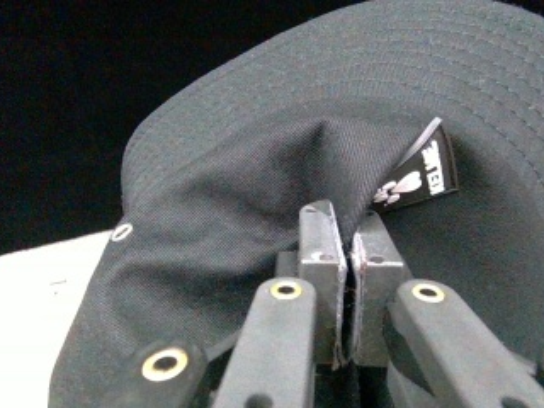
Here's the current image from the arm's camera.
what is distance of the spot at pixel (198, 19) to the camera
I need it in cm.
~86.3 cm.
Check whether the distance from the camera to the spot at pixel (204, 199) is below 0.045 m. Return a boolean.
False
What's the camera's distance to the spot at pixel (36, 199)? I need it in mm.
~1025 mm.
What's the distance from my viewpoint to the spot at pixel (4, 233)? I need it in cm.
~106.1 cm.
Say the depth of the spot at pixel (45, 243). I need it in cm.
~113.2 cm.
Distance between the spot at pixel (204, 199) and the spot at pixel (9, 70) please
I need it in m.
~0.917 m.
